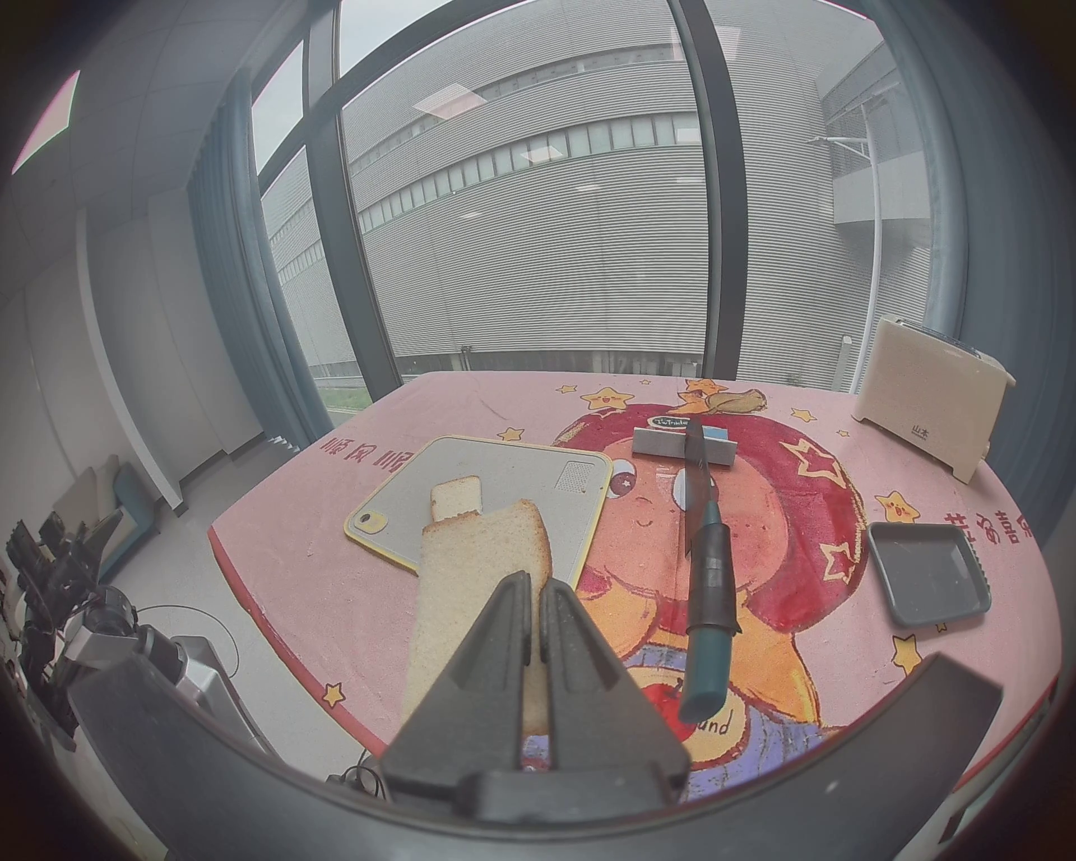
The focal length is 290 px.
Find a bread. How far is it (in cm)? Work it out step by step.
Location: (454, 498)
Edges: (430, 502), (480, 494)
Size in pixels = √((480 - 430)² + (502 - 494)²) = 51 px
Physical size ≈ 5.2 cm
Depth = focal length × physical size / size in pixels = 290 × 5.2 / 51 = 29.6 cm
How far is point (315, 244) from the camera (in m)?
1.158
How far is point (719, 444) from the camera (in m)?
0.283
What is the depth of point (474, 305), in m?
1.067
